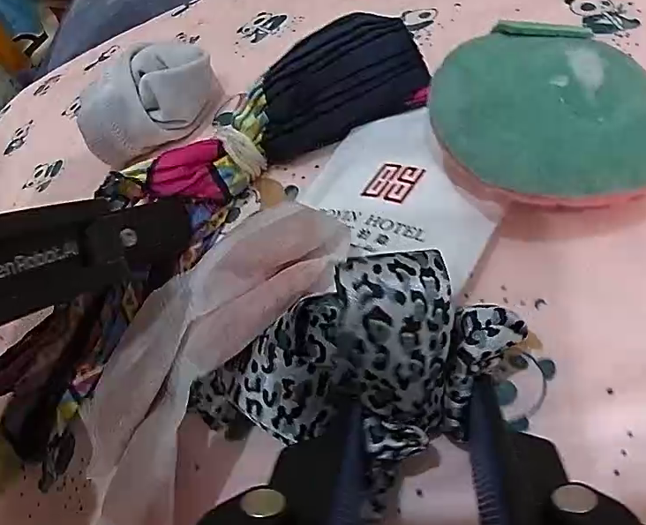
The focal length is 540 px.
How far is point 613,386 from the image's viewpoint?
0.11 metres

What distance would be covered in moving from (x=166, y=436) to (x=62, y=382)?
0.06 meters

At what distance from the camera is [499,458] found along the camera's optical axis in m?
0.09

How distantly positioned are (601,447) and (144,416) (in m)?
0.12

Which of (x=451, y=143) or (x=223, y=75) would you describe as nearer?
(x=451, y=143)

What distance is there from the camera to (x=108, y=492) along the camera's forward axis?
0.14 m

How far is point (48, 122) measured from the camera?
34.9 cm

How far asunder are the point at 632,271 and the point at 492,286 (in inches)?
1.48

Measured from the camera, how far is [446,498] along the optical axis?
0.11 m

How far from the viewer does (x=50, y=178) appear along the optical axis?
29.0 cm

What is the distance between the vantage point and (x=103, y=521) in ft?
0.44

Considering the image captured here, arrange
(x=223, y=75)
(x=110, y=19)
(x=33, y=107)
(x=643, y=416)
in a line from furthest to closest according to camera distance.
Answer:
(x=110, y=19) → (x=33, y=107) → (x=223, y=75) → (x=643, y=416)

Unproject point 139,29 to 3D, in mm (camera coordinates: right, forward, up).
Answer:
(-150, 388, 180)

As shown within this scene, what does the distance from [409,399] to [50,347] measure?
0.405 ft

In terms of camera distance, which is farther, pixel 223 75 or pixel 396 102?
pixel 223 75

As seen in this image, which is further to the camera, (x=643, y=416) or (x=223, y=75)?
(x=223, y=75)

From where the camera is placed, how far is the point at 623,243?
13.0 cm

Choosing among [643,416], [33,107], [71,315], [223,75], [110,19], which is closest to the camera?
[643,416]

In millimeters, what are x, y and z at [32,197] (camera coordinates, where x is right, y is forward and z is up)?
(-171, 286, 37)

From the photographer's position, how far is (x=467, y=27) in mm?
212

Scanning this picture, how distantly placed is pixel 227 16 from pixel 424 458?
0.29 metres

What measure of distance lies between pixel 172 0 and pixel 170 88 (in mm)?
307

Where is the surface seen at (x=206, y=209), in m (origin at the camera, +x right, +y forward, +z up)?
(-0.040, 0.183, 0.018)
